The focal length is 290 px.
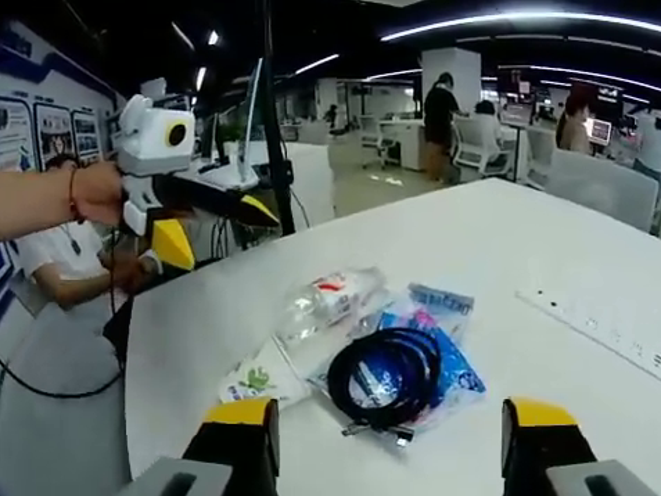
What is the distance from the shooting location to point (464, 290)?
407 millimetres

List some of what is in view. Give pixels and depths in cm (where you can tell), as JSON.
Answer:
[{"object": "seated person", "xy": [71, 259]}, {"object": "flush white socket strip", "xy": [597, 324], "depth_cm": 27.3}]

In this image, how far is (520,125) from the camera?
2.684 metres

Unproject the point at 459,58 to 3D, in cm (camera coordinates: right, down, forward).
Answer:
(227.1, -377.2, 442.6)

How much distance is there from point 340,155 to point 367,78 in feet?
6.372

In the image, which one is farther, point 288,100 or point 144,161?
point 288,100

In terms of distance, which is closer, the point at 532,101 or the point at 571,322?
the point at 571,322

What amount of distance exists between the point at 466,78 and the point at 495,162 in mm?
3302

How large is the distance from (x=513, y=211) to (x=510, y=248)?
23.5 centimetres

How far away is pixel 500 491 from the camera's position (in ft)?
0.487

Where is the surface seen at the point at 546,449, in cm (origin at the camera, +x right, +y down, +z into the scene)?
(5.7, 5.6, 4.9)

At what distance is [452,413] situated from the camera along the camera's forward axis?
23.5 centimetres

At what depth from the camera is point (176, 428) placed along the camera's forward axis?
256mm

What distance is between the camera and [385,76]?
5230 mm

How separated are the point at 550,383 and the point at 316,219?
2.148m

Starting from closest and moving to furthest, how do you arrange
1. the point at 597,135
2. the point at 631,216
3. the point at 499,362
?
the point at 499,362 < the point at 631,216 < the point at 597,135

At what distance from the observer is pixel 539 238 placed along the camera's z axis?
0.513 meters

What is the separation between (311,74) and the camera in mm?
5254
